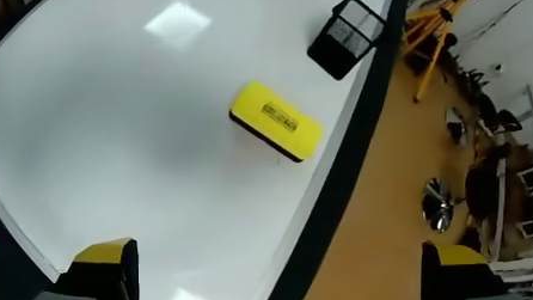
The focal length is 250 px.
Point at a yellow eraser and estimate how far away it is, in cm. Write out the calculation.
Position in the image: (258, 111)
Edges: (238, 95), (315, 149)
Size in pixels = √((315 − 238)² + (149 − 95)²) = 94 px
Real size ≈ 11.2 cm
Distance from the camera = focal length × real size ÷ size in pixels = 250 × 11.2 ÷ 94 = 29.8 cm
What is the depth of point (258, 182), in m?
0.287
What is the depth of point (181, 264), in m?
0.225
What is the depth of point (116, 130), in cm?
25.0
